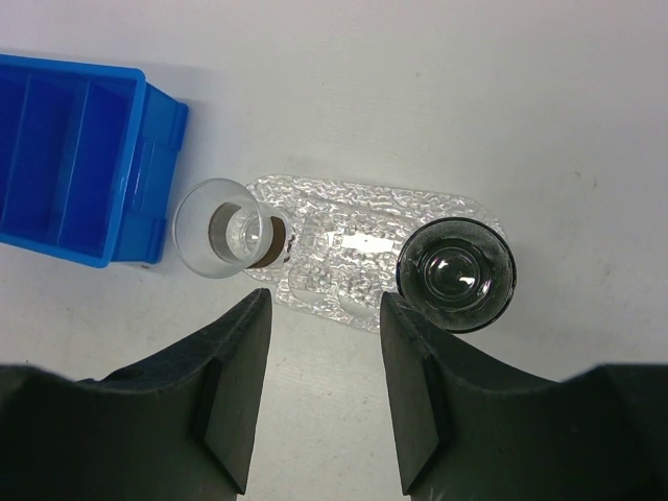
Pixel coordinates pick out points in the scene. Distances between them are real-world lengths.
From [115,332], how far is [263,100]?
325 mm

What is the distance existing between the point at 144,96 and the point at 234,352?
385mm

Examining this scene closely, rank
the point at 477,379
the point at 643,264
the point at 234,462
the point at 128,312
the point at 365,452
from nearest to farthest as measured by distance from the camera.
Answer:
the point at 477,379 < the point at 234,462 < the point at 643,264 < the point at 365,452 < the point at 128,312

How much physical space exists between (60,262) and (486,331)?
0.51 metres

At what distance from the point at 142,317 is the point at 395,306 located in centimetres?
43.7

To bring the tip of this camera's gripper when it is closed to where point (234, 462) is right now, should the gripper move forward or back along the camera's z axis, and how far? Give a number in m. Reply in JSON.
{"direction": "back", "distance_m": 0.057}

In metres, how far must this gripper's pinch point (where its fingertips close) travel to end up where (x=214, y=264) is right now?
0.24

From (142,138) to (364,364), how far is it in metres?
0.32

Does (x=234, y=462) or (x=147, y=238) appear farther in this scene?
(x=147, y=238)

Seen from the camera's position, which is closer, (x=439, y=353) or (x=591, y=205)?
(x=439, y=353)

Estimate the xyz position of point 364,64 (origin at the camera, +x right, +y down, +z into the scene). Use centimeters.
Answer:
(3.4, -19.3, 42.7)

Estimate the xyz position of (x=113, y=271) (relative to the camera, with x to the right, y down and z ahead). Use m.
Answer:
(-0.265, 0.028, 0.495)

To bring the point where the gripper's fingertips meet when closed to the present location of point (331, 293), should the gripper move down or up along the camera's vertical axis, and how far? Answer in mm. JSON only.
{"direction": "down", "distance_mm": 28}

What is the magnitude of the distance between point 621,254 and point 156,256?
18.66 inches

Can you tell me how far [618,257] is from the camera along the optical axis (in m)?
0.36

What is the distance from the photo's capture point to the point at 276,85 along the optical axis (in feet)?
1.48

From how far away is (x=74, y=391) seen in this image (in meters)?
0.04

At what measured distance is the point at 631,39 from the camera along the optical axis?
14.47 inches

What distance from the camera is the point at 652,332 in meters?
0.35

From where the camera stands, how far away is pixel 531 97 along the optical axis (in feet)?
1.27

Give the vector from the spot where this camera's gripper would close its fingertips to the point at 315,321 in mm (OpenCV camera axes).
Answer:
(-14, 57, 281)

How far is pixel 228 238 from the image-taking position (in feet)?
1.37

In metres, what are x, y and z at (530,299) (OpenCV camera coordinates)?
(0.185, 0.046, 0.381)

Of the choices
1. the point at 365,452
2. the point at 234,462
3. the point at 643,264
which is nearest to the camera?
the point at 234,462

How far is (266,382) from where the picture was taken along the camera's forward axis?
1.448 ft

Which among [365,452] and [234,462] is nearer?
[234,462]

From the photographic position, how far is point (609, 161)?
1.208 ft
